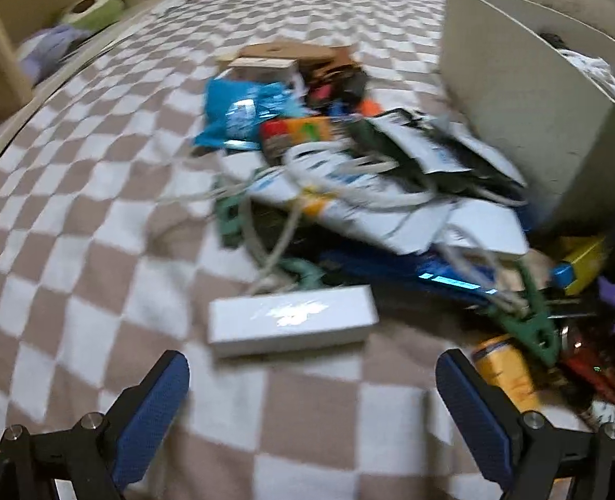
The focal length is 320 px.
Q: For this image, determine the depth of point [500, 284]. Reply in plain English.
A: 124 mm or so.
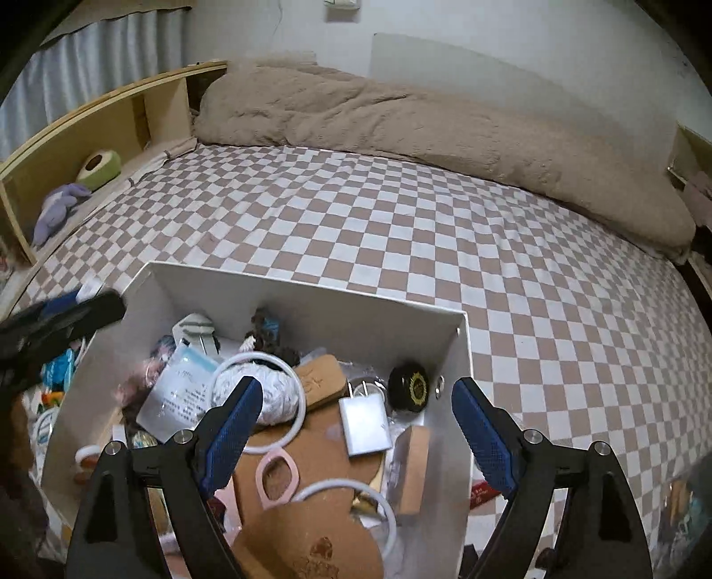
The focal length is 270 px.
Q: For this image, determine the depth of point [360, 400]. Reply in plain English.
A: 208 mm or so.
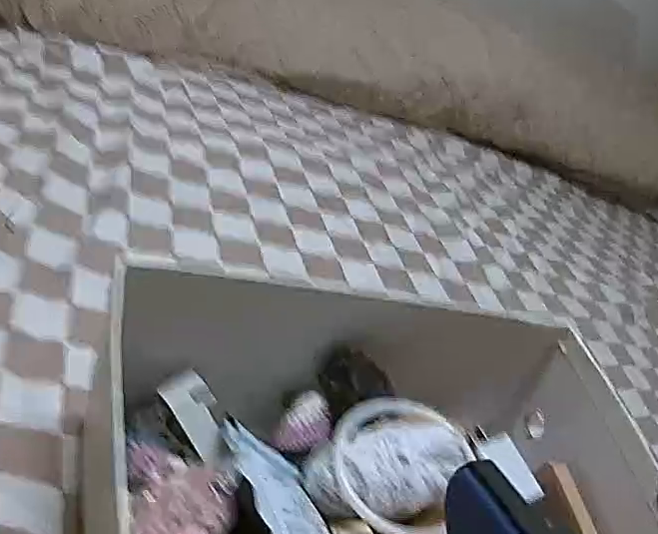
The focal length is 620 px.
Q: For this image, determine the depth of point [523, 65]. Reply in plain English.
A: 1025 mm or so.
